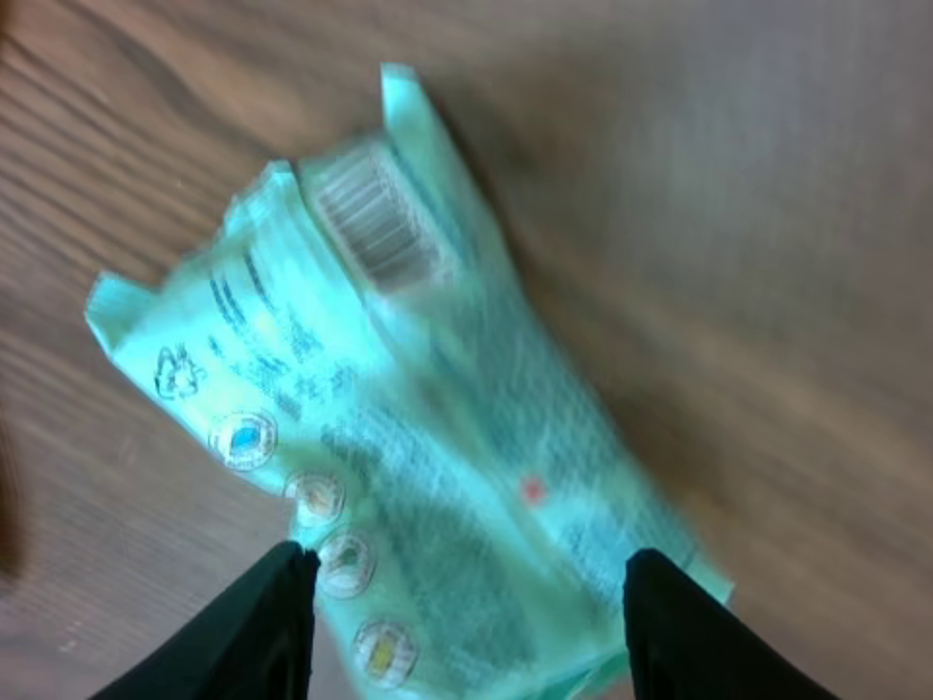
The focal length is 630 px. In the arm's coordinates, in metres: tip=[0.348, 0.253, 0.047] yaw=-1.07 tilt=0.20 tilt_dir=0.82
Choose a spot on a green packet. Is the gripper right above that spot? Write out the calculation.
Green packet: pixel (434, 428)
Spot straight below the gripper: (496, 486)
Offset right in the picture ≈ -0.013 m
Offset up in the picture ≈ 0.013 m
Picture right, in the arm's axes = (cos(yaw), sin(yaw)) = (cos(-1.07), sin(-1.07)) = (0.480, -0.877)
Picture up, in the arm's axes = (-sin(yaw), cos(yaw)) = (0.877, 0.480)
Move = offset right · picture right + offset up · picture up = -0.013 · (0.480, -0.877) + 0.013 · (0.877, 0.480) = (0.005, 0.018) m
Target = tip + move = (0.348, 0.253) + (0.005, 0.018) = (0.353, 0.271) m
Distance to move = √(0.005² + 0.018²) = 0.019 m
Lined up (within 0.02 m)? 0.019 < 0.02, so yes
